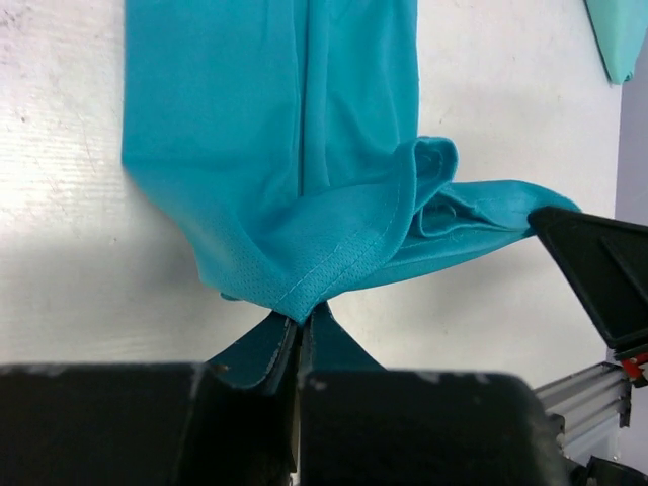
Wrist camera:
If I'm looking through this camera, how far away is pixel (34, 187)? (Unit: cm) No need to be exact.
From the lens, pixel (34, 187) is about 20 centimetres away.
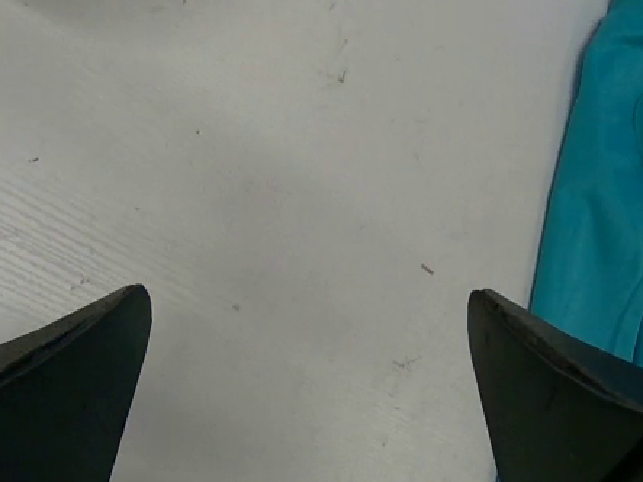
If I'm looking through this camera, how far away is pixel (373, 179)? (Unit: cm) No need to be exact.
From the lens, pixel (373, 179) is about 33 centimetres away.
